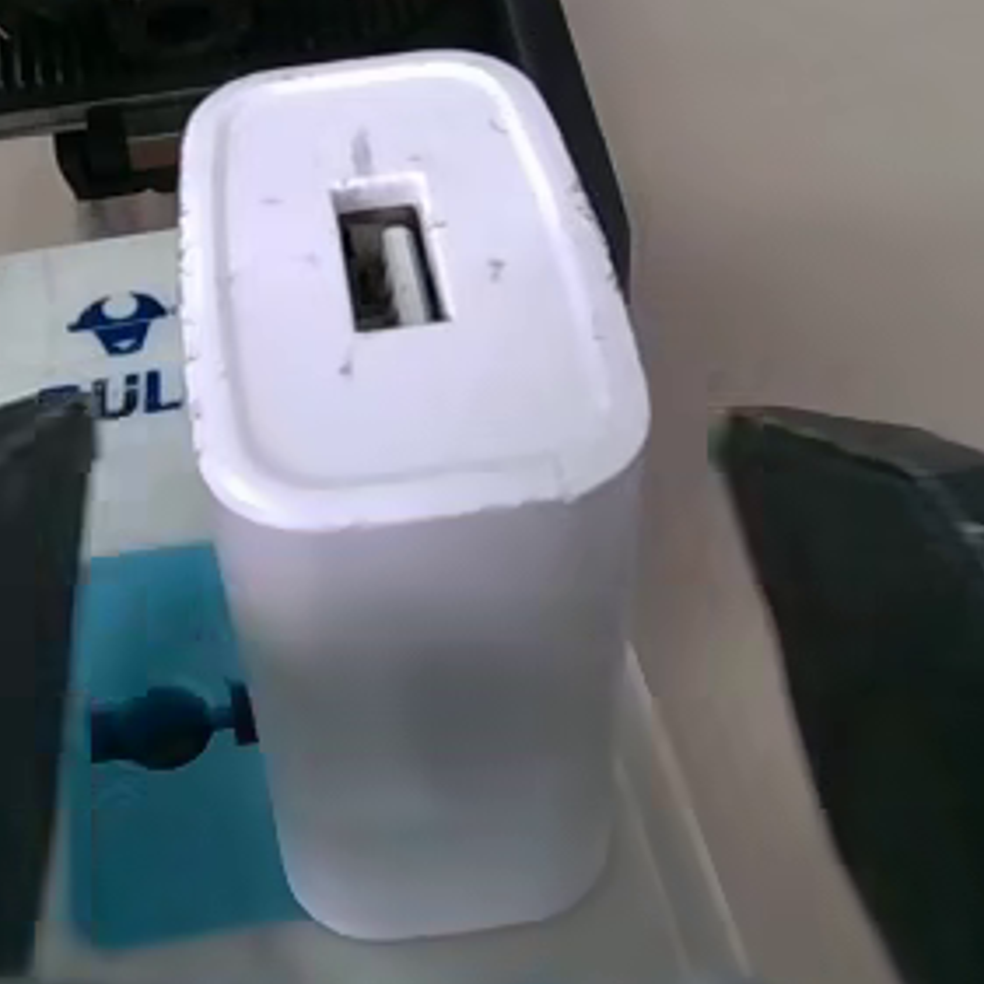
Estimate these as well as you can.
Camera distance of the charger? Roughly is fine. 8 cm
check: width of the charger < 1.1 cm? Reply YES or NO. NO
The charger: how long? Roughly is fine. 6 cm
